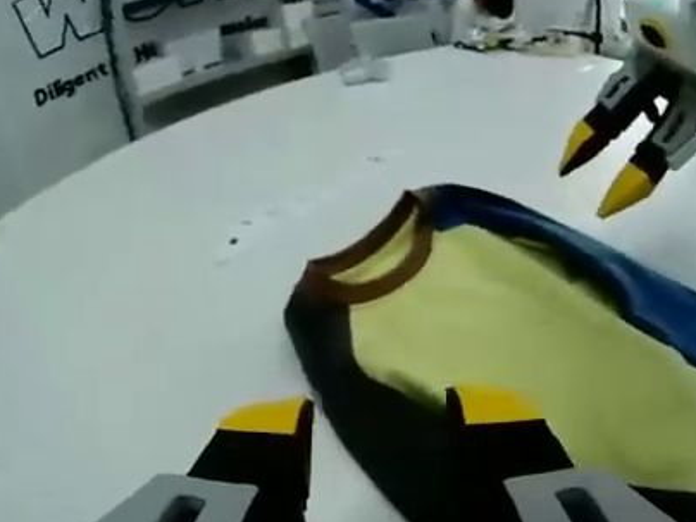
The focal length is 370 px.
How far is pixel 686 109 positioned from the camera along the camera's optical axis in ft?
0.504

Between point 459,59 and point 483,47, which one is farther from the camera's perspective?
point 483,47

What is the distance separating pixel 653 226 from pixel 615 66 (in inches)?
52.18

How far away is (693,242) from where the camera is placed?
10.75 inches

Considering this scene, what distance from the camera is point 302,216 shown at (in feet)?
1.303

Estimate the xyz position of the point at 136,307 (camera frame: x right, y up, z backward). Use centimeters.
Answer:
(-20.4, -4.9, -31.0)

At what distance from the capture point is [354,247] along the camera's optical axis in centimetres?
31.3

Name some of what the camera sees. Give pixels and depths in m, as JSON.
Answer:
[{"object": "shirt", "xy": [515, 329], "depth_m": 0.240}, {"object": "white table", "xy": [119, 312], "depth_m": 0.307}]

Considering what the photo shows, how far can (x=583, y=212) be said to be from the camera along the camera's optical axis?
13.49 inches

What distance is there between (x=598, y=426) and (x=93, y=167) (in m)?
0.920

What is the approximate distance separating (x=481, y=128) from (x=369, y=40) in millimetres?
901

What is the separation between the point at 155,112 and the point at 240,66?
2.223ft

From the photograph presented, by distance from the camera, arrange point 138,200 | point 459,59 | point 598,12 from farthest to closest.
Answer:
point 598,12
point 459,59
point 138,200

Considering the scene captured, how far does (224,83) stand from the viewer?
2235 millimetres

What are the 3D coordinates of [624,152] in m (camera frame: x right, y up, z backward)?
(0.443, 0.166, -0.446)

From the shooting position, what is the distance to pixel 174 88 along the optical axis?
1.634 meters

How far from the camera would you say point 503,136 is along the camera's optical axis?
51.4cm

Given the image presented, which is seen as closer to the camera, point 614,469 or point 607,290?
point 614,469
